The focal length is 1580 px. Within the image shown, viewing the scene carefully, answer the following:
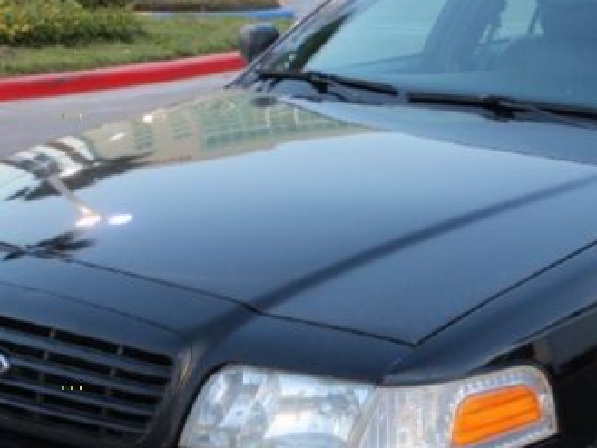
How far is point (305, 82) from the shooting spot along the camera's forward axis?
478 centimetres

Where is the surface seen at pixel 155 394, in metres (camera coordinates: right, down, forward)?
(-0.28, 0.33, 3.06)

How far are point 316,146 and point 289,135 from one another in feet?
0.47

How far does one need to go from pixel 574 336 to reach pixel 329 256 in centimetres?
54

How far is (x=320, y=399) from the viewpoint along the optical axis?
2.98 metres

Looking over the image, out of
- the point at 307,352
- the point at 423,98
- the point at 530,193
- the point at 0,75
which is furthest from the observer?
the point at 0,75

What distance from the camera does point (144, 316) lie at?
3.13 m

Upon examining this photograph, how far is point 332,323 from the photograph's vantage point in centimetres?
306

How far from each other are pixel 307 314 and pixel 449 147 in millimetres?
1048

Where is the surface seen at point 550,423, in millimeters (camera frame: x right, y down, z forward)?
(498, 395, 3082)

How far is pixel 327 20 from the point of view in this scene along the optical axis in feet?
16.8

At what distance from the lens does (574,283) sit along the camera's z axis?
10.6 ft

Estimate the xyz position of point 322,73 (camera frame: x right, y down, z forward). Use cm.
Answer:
(7, -45, 478)

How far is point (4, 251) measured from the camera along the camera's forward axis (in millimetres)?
3475

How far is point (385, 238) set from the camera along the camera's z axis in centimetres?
337

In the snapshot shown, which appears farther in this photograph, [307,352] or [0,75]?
[0,75]

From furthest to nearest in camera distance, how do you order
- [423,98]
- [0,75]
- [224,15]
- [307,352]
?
[224,15], [0,75], [423,98], [307,352]

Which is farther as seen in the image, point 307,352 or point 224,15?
point 224,15

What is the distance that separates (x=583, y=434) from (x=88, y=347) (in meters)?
1.01

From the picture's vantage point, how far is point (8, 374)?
3.24 meters

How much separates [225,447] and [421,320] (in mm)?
449

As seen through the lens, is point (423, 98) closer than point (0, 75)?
Yes

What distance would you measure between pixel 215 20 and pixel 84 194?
14.5 metres
